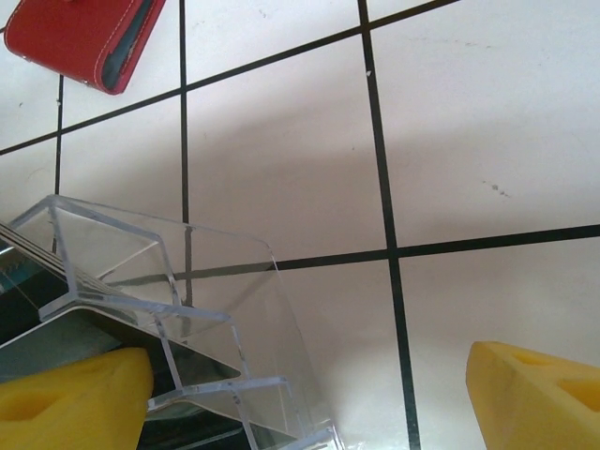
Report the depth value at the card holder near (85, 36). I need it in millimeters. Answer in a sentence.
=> From the viewpoint of this photo, the card holder near (85, 36) is 211 mm away.
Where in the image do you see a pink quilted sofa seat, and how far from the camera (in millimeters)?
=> I'd need a view that shows the pink quilted sofa seat, and this one doesn't.
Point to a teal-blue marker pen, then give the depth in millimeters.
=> I can't spot any teal-blue marker pen.
